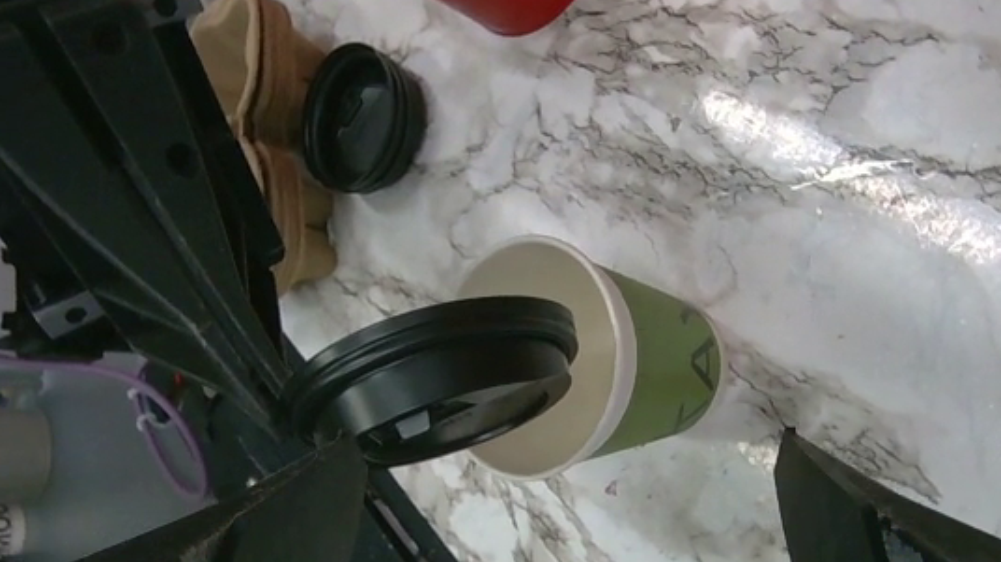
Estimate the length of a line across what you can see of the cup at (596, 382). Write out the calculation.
True size ≈ 7.1 cm
Opposite edges: (586, 257), (602, 454)
Apparent size = √((602 - 586)² + (454 - 257)²) = 198 px
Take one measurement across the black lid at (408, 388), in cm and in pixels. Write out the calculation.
True size ≈ 8.1 cm
Opposite edges: (290, 418), (576, 346)
Apparent size = √((576 - 290)² + (418 - 346)²) = 295 px
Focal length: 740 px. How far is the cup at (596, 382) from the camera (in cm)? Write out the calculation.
Depth = focal length · true size / apparent size = 740 · 7.1 / 198 = 26.5 cm
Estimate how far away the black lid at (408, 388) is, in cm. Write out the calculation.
Depth = focal length · true size / apparent size = 740 · 8.1 / 295 = 20.3 cm
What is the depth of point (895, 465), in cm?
29.3
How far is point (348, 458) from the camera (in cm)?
14.3
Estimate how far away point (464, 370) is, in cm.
18.9
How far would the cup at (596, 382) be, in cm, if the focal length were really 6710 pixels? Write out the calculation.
Depth = focal length · true size / apparent size = 6710 · 7.1 / 198 = 240.6 cm
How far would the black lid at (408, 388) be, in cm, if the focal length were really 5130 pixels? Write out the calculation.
Depth = focal length · true size / apparent size = 5130 · 8.1 / 295 = 140.9 cm
